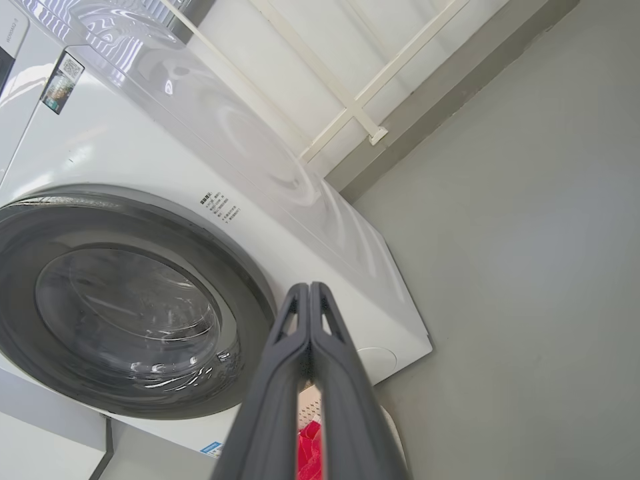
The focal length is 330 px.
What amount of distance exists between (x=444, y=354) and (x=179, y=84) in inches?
25.98

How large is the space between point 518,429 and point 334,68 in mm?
1285

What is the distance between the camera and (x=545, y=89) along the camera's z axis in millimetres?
906

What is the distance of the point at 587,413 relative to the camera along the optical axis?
1.352ft

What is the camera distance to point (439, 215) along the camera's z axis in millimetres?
903

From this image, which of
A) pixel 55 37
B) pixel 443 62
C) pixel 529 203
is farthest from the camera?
pixel 443 62

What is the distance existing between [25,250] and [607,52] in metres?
1.234

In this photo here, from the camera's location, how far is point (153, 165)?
0.402 metres

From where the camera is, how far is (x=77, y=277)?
48.5 cm

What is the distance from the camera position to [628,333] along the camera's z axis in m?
0.439

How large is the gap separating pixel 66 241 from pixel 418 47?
1245 millimetres

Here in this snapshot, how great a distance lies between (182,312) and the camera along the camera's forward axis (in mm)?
565

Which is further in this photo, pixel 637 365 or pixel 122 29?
pixel 122 29

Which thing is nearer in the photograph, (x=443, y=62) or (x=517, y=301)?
(x=517, y=301)

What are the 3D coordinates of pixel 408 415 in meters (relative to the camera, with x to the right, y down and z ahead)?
(0.162, 0.323, 0.588)

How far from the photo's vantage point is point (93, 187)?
40.1 cm

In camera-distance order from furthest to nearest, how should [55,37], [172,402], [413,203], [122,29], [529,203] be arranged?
[413,203] > [529,203] > [172,402] > [122,29] > [55,37]

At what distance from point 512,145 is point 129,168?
34.08 inches

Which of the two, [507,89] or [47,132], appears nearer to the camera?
[47,132]

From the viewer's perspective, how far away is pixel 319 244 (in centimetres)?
51.4

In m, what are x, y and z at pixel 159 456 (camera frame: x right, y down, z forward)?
(-0.641, 0.864, 1.195)

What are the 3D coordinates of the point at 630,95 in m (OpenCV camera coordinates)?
(0.619, -0.290, 0.688)

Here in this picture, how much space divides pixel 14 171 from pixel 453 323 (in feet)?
2.441
